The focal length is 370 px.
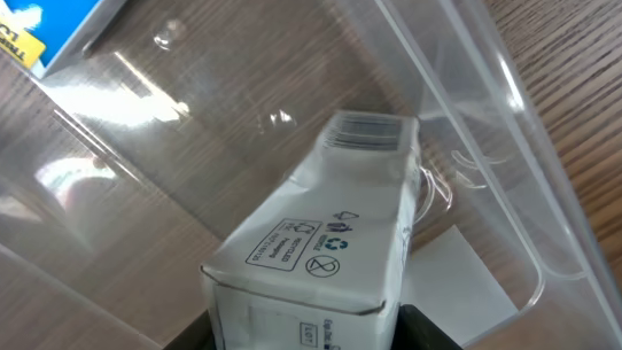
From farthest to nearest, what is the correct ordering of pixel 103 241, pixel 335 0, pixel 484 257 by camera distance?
pixel 484 257, pixel 103 241, pixel 335 0

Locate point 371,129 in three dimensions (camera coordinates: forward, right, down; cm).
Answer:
(13.7, 2.2, -1.7)

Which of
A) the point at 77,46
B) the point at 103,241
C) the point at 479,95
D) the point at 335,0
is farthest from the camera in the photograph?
the point at 103,241

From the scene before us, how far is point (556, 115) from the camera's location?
0.173 meters

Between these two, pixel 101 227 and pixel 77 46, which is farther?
pixel 101 227

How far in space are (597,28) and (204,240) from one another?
0.205 meters

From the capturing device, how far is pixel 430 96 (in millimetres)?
165

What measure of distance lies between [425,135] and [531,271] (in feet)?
0.382

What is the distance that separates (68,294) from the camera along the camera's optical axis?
202mm

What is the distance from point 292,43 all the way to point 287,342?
0.117m

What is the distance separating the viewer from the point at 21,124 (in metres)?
0.158

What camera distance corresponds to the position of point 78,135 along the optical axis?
162 mm

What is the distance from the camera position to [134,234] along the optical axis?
0.187 meters

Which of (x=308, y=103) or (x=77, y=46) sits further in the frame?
(x=308, y=103)

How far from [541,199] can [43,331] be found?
0.933 ft

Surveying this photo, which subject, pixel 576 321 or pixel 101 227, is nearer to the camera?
pixel 101 227

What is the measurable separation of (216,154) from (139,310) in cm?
10.8

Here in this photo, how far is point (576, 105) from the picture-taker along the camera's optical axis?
17.1cm

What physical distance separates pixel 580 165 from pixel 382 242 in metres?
0.168

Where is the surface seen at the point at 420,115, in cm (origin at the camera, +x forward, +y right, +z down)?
(16.8, 5.0, -2.7)

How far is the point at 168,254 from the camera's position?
0.194 meters

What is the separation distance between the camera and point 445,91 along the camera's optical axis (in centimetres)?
16.4

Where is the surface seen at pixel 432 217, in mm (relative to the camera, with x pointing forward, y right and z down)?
(194, 64, 22)
